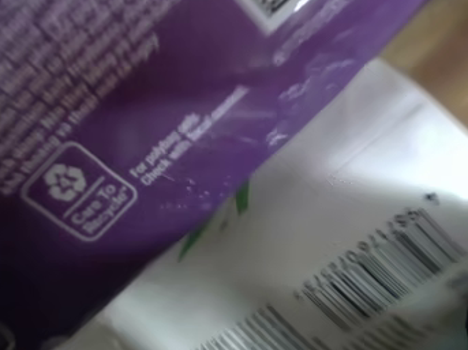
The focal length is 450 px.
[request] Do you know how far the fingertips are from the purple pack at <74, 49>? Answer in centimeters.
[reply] 6.6 cm.
